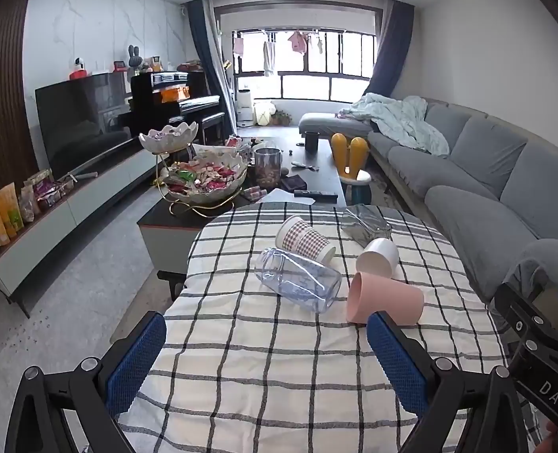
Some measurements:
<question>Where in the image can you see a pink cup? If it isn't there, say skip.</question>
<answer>[386, 302]</answer>
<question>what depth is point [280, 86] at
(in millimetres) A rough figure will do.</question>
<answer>4119 mm</answer>
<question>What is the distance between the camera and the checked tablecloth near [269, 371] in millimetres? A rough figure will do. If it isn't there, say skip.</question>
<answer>266 mm</answer>
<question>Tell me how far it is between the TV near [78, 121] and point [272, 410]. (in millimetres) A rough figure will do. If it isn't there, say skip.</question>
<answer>2110 mm</answer>
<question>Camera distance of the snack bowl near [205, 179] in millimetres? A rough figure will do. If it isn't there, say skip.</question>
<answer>765 mm</answer>
